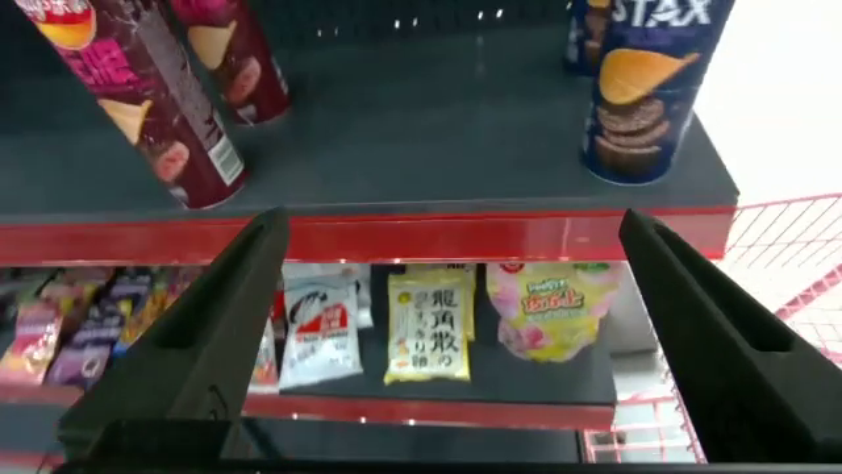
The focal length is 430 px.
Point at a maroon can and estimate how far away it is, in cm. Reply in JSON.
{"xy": [109, 34], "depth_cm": 24.8}
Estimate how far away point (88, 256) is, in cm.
37.9
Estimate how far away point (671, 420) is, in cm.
99.5
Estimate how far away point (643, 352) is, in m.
1.131
